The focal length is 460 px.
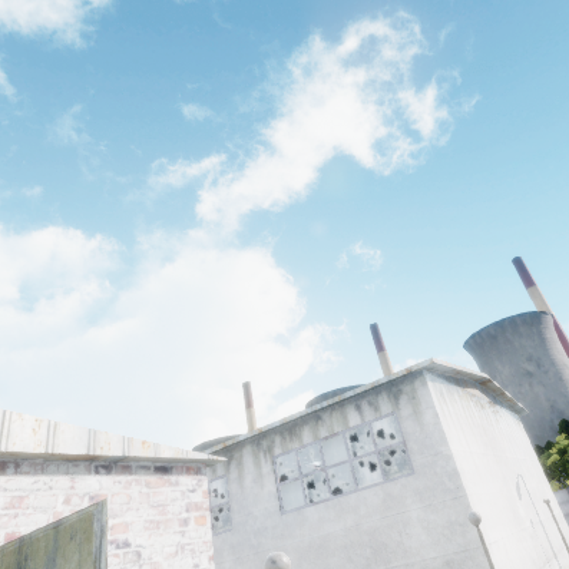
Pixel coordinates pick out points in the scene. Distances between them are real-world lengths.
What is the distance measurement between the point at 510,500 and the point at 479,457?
2.70 meters

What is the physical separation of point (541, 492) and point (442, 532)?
41.7 feet

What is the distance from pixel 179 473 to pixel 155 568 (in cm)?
129

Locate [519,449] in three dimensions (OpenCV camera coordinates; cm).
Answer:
(1237, 864, 2374)

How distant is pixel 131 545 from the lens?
248 inches

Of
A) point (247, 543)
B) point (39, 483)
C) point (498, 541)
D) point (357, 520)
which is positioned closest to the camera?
point (39, 483)

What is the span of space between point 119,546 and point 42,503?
3.89 feet

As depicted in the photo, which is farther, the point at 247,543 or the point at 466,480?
the point at 247,543

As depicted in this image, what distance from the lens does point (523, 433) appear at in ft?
88.3

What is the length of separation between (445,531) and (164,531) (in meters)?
10.7

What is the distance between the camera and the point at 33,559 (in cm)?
373

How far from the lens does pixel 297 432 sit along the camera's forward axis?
60.1 feet

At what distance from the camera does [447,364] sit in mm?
16866

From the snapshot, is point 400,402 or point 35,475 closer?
point 35,475

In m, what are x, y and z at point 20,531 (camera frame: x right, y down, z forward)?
(-2.87, 2.71, 5.38)

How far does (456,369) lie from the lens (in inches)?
700

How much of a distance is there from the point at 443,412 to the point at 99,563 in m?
14.6

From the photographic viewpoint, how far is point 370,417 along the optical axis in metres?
16.7

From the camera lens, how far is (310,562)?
16.4 metres

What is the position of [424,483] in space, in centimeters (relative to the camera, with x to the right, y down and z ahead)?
(459, 643, 1487)

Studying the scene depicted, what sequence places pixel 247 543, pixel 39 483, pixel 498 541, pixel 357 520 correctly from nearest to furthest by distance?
1. pixel 39 483
2. pixel 498 541
3. pixel 357 520
4. pixel 247 543

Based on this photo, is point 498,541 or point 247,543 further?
point 247,543

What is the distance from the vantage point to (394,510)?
49.8ft
